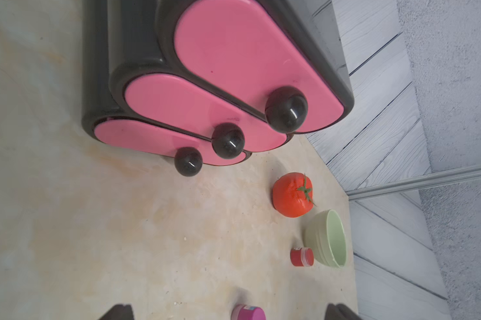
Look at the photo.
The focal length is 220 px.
Query: For a two-finger grasp, how wide is the red tomato located at 292,190? Tell me briefly.
Result: Approximately 72 mm.
Query: Please compute the straight-line distance between the red tomato located at 292,190 and the red can located at 301,255. Tell me briefly.
Result: About 125 mm apart.
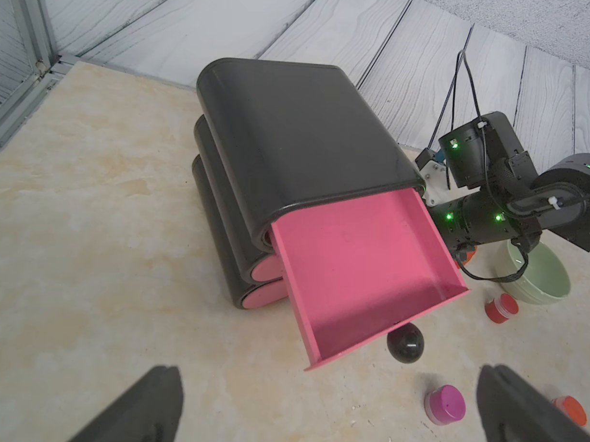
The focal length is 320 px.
Query: For a two-finger grasp, how wide is the magenta can located at 445,405? Tell me briefly.
Result: Approximately 44 mm.
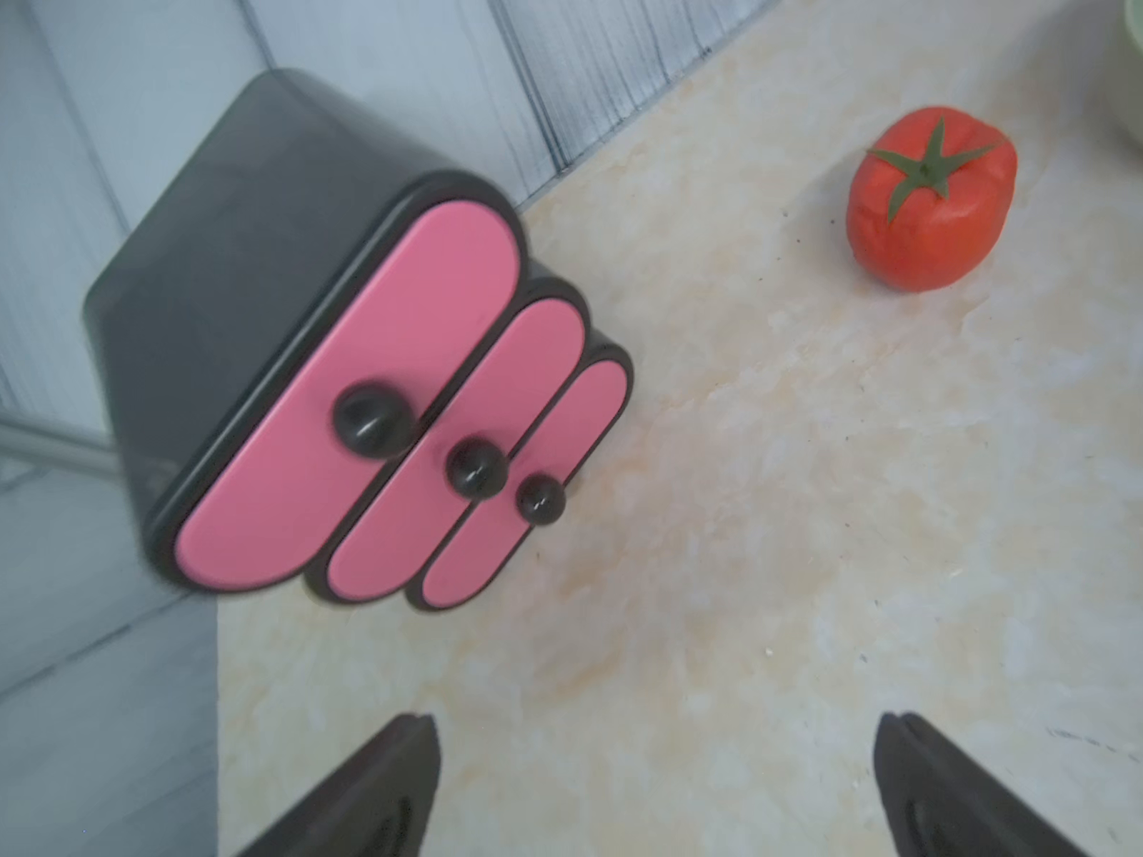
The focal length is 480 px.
Query: For a two-finger grasp, how wide is the tomato located at 932,188? Tell me briefly.
Result: Approximately 70 mm.
